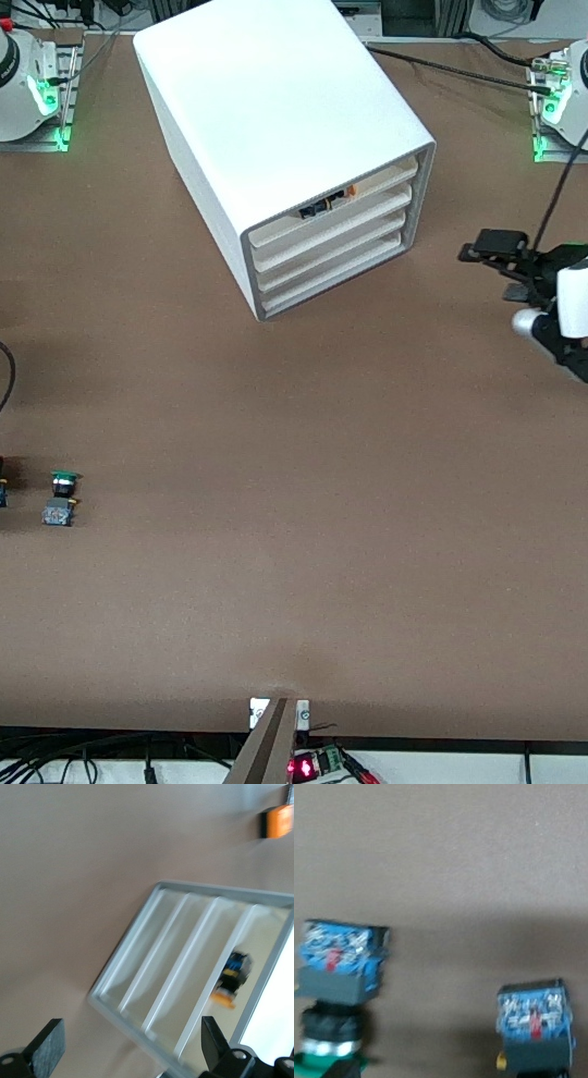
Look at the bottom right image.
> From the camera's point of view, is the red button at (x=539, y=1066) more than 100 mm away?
yes
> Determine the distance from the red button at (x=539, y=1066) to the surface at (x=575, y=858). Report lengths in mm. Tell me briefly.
Close to 106 mm.
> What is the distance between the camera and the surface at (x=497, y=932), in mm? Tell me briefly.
Close to 251 mm.
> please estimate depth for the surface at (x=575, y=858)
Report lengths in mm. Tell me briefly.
Estimated at 237 mm.
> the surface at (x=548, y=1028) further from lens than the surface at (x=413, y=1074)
no
